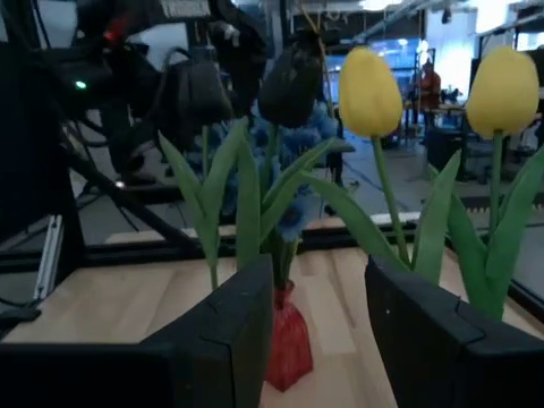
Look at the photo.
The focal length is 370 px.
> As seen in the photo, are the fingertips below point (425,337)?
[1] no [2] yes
[1] no
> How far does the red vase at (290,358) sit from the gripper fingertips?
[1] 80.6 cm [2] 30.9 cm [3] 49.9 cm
[2] 30.9 cm
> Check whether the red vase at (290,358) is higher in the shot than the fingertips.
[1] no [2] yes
[1] no
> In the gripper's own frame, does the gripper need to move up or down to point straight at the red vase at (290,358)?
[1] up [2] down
[2] down
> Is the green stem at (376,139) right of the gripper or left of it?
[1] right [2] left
[1] right
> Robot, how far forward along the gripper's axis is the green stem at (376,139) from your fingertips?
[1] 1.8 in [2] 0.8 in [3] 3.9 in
[3] 3.9 in
